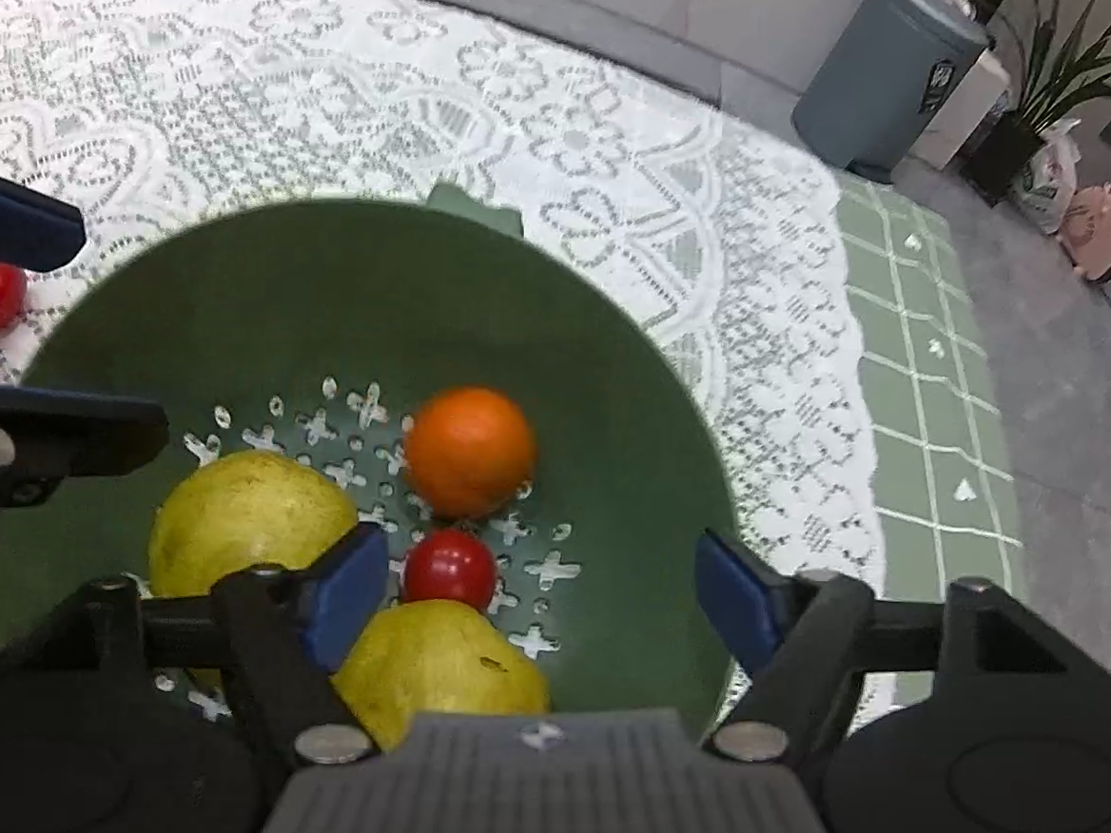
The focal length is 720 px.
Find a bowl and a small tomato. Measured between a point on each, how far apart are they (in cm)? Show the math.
Bowl: at (327, 262), depth ≈ 21.8 cm
Small tomato: at (451, 567), depth ≈ 21.1 cm
Difference in the image plane ≈ 10.2 cm
Depth difference = 21.8 - 21.1 = 0.7 cm
Distance = √(difference in the image plane² + depth difference²) = √(10.2² + 0.7²) = 10.2 cm
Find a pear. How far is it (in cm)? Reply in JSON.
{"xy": [251, 519], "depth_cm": 16.9}
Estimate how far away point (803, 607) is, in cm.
9.9
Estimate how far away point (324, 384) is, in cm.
25.3
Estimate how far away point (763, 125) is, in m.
1.325
